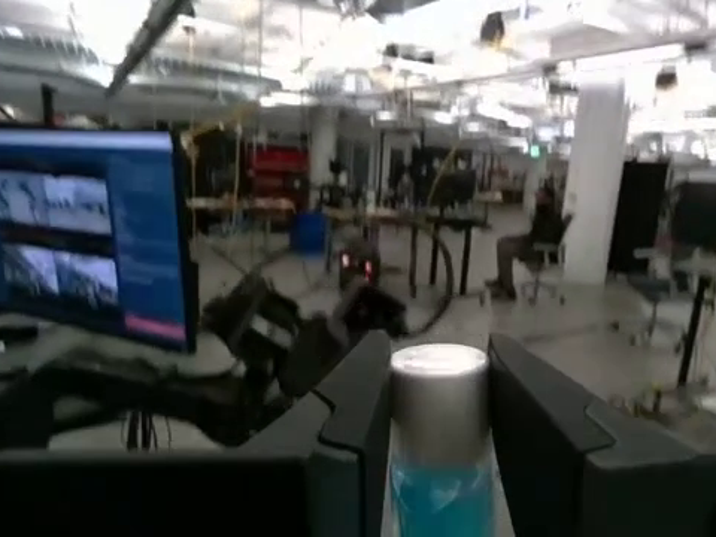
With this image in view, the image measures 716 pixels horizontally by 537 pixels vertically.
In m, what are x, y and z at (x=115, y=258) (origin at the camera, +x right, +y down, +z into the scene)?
(-0.468, -0.019, 0.971)

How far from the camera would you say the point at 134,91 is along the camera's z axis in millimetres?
5399

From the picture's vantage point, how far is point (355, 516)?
64 mm

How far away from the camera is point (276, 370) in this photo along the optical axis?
37.3 centimetres

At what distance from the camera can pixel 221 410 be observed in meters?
0.451

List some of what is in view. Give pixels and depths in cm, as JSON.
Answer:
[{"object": "small blue tube", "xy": [436, 433], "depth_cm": 9.6}]

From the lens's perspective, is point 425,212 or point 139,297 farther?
point 425,212

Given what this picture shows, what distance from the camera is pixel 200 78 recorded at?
554.1cm

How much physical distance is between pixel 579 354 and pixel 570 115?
2899 millimetres

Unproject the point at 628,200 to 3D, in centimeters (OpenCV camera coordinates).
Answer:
(315.8, -79.3, 540.1)

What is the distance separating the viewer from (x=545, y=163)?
5543 mm

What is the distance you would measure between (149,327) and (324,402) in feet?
3.254

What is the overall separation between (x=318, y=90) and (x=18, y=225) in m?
5.111

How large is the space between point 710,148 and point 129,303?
5.669 meters

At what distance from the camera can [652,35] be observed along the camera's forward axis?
4252mm

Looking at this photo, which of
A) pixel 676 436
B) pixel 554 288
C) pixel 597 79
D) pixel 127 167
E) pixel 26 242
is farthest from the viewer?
pixel 554 288

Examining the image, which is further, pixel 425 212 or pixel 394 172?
pixel 394 172

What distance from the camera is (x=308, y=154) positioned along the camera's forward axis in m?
5.990
